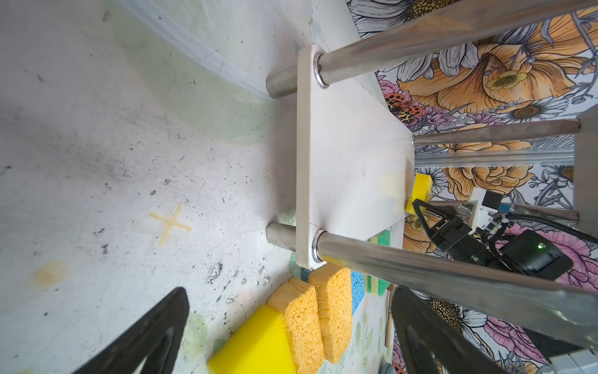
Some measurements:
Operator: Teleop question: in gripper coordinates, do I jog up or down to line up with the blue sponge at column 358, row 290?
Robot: Down.
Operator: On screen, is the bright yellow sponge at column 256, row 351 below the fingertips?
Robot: Yes.
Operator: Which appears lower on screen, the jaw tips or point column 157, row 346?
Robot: Point column 157, row 346.
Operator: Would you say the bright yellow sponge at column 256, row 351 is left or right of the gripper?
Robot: Left.
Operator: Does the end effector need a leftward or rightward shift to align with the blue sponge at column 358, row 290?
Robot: Right.
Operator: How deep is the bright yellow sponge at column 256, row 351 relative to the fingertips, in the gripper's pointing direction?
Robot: 4.5 centimeters.
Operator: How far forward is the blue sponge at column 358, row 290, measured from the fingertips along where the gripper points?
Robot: 20.7 centimeters.
